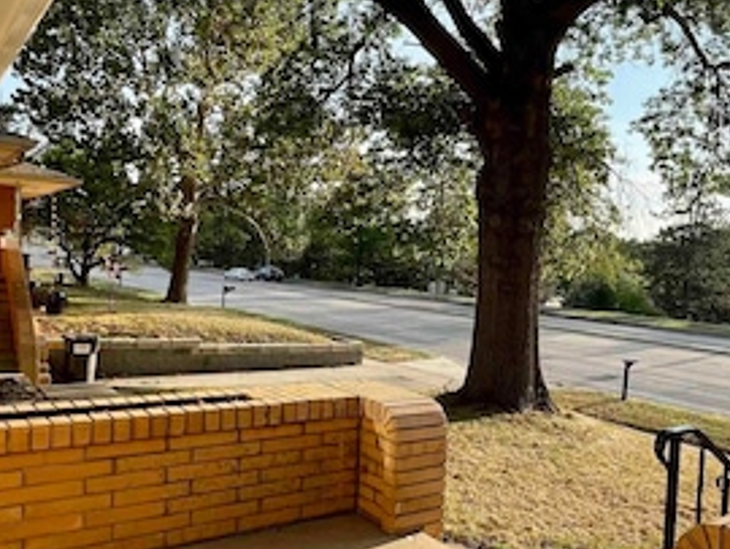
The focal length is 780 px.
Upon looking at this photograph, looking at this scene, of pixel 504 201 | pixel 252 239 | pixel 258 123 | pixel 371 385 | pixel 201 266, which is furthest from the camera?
pixel 201 266

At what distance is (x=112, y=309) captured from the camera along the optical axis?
18.6 meters

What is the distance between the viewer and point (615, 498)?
6.30 metres

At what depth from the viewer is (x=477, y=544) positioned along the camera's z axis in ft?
16.0

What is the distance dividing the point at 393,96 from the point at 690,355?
12779mm

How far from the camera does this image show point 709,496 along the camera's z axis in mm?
6665

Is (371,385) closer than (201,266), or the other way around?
(371,385)

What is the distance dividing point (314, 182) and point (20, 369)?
259 inches

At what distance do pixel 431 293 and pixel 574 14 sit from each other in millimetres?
34433

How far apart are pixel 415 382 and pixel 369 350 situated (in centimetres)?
404

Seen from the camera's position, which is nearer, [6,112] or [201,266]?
[6,112]

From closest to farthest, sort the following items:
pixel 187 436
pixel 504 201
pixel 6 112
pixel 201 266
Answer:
1. pixel 187 436
2. pixel 504 201
3. pixel 6 112
4. pixel 201 266

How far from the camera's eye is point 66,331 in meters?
13.1

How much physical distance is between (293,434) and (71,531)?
106cm

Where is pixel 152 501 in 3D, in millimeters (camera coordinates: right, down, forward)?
(-923, 1017, 3544)

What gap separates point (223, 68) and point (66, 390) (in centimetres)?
977

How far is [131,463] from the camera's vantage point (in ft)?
11.4

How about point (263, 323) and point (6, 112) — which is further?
point (6, 112)

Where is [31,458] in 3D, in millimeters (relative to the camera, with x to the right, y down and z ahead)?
(-1321, 747, 3262)

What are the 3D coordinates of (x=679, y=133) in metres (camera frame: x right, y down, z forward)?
(4.60, -2.02, 10.98)

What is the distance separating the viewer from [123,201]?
73.5ft

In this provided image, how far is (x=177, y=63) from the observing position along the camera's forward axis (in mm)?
17404

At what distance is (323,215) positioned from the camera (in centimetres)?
2177
